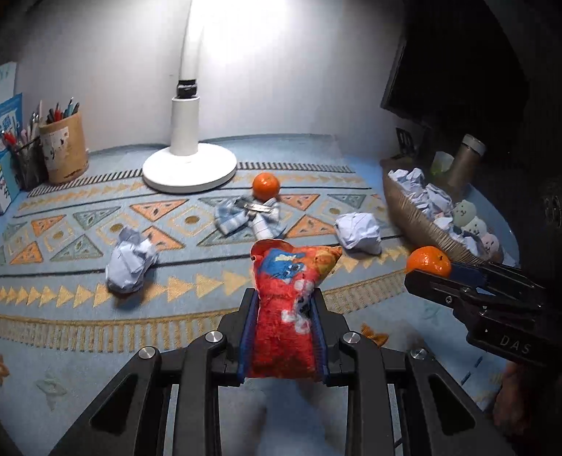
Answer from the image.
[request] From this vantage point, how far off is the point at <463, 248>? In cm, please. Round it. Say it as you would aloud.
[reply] Twenty centimetres.
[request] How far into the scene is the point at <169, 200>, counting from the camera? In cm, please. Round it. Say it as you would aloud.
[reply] Twenty-eight centimetres.
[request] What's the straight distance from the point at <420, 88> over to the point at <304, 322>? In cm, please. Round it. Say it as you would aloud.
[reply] Fifty-one centimetres.
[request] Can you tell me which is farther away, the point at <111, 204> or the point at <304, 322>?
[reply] The point at <111, 204>.
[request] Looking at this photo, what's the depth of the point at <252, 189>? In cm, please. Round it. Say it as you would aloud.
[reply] Thirty-one centimetres.
